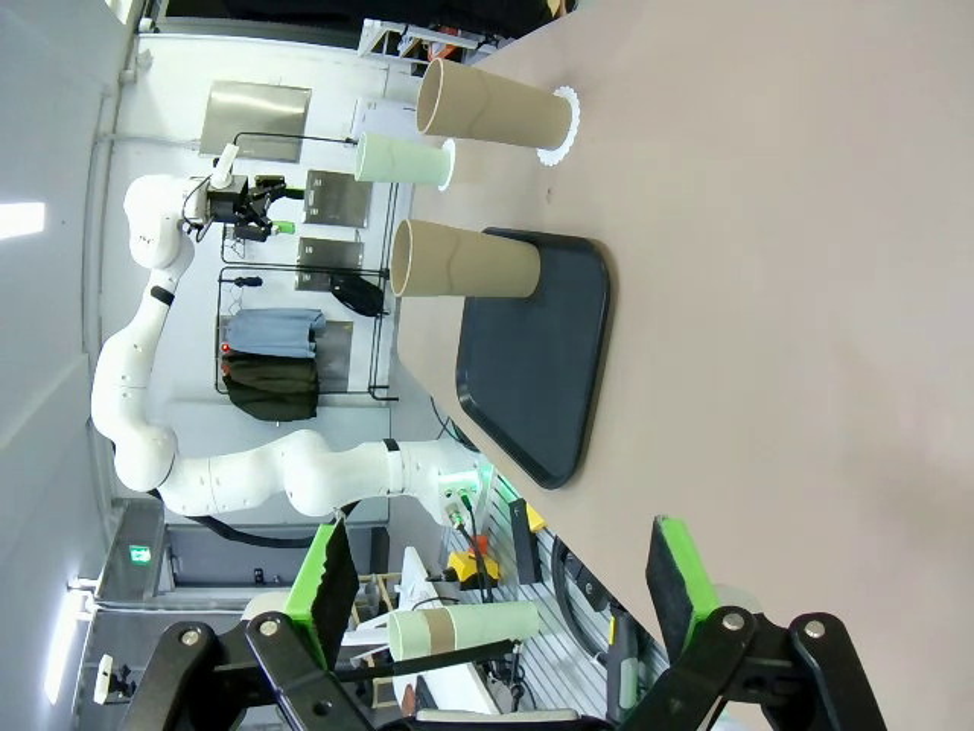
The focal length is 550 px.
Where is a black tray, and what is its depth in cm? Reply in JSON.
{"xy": [528, 358], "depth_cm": 64.5}
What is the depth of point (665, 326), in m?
0.435
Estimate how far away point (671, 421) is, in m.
0.426
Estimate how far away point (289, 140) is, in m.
3.760
